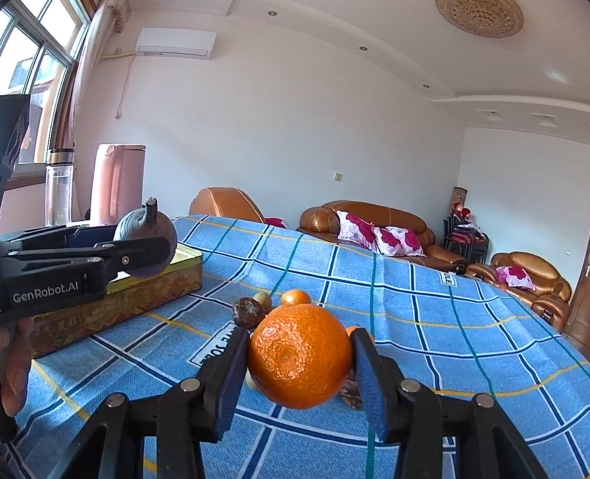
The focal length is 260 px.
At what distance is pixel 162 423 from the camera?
4.9cm

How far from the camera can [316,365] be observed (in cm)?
8.9

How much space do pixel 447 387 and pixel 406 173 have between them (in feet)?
12.26

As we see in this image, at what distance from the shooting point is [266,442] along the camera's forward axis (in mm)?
142

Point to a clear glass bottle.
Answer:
(58, 186)

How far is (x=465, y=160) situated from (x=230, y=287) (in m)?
4.93

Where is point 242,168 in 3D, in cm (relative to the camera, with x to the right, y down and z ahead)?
(-54.5, -74.4, 262.0)

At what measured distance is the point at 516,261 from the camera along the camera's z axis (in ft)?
8.59

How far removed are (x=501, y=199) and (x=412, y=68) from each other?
2419 mm

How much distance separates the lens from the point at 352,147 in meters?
3.05

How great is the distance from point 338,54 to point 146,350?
3.50 meters

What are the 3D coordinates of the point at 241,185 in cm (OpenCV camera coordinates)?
(-55.7, -57.3, 266.0)

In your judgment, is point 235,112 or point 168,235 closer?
point 168,235

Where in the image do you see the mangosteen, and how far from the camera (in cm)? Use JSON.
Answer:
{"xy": [145, 229], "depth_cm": 15.5}

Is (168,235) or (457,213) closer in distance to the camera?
(168,235)

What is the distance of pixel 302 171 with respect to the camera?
9.468 ft

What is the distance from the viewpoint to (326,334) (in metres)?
0.10

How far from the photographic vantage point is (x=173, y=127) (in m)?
2.23

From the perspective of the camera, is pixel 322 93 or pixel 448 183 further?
pixel 448 183
